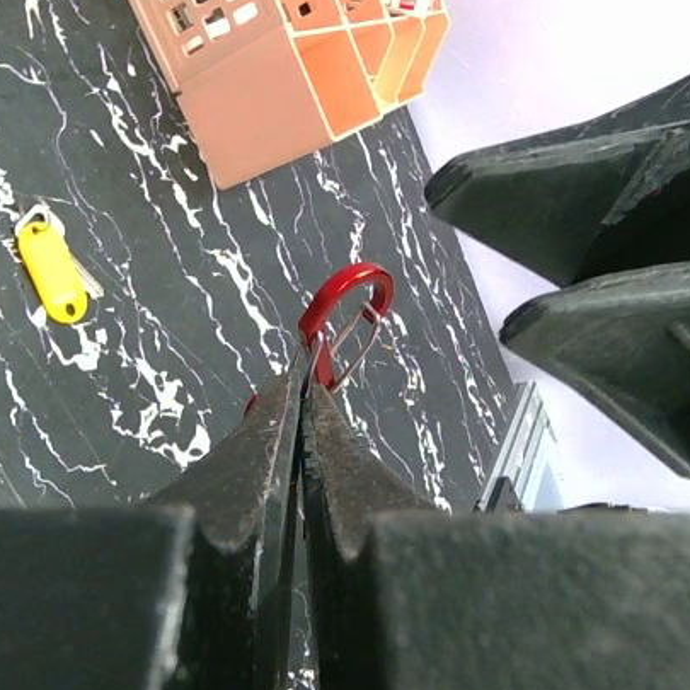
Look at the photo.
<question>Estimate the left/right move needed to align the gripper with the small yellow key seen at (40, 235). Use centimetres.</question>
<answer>That's 12.0 cm to the left.</answer>
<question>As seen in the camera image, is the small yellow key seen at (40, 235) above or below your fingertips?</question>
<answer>The small yellow key seen at (40, 235) appears above the fingertips in the camera image.</answer>
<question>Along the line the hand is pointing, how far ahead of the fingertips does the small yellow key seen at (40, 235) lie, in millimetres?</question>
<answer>About 137 mm along the axis.</answer>
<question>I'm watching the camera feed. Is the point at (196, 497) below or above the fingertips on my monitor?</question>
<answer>In the image, the point at (196, 497) is below the fingertips.</answer>
